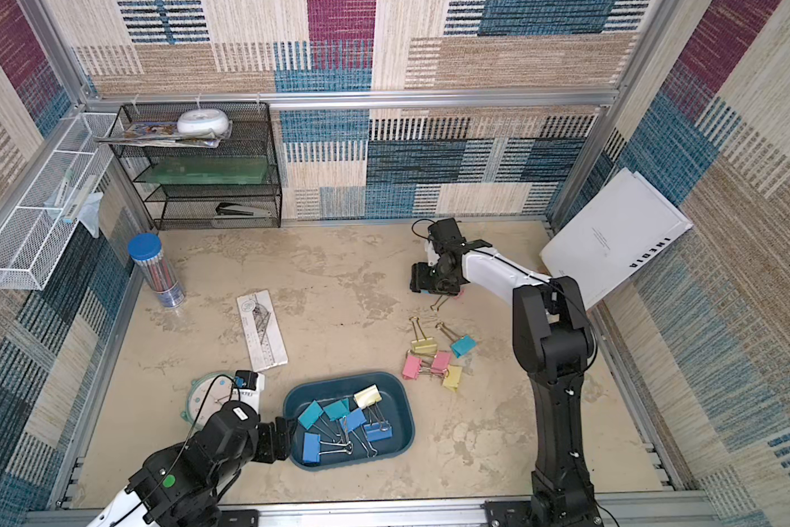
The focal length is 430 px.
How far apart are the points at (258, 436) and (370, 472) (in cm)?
25.9
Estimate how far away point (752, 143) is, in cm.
67.3
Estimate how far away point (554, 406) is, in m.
0.622
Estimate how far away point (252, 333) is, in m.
0.998
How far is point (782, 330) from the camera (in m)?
0.637
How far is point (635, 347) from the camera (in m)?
0.960
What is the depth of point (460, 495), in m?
0.790
